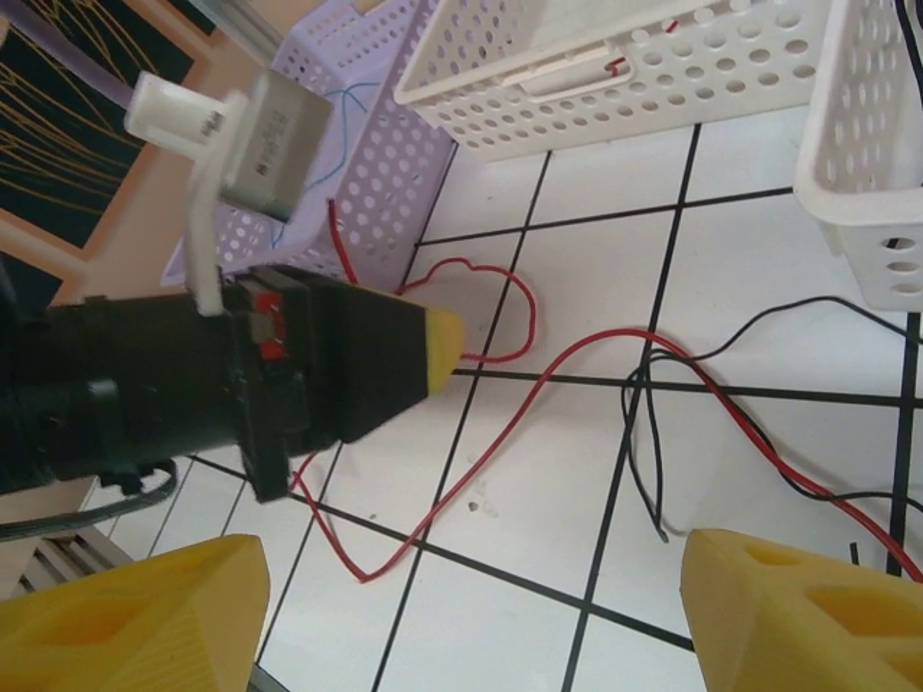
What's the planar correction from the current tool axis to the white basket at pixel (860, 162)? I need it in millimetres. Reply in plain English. 138 millimetres right and 44 millimetres up.
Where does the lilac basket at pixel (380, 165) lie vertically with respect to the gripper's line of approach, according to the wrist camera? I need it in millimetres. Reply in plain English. The lilac basket at pixel (380, 165) is 12 millimetres up.
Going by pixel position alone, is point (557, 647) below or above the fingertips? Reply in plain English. In the picture, point (557, 647) is below the fingertips.
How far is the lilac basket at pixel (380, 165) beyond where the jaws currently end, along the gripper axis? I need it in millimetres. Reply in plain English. 344 millimetres.
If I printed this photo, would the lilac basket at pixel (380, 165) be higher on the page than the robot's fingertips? Yes.
